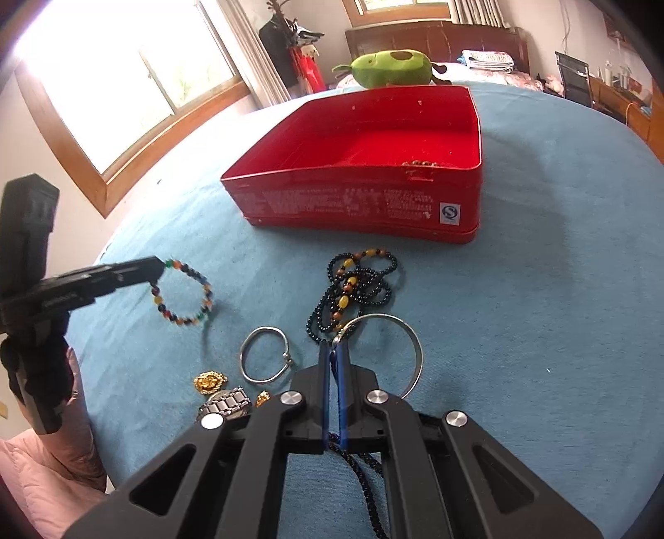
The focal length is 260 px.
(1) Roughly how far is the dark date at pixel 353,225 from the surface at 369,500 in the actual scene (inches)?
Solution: dark date not visible
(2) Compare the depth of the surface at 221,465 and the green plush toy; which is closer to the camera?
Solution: surface at 221,465
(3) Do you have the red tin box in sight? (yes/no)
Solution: yes
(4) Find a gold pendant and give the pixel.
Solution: 210,382
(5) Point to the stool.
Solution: not found
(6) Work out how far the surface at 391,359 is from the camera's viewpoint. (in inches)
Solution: 6.1
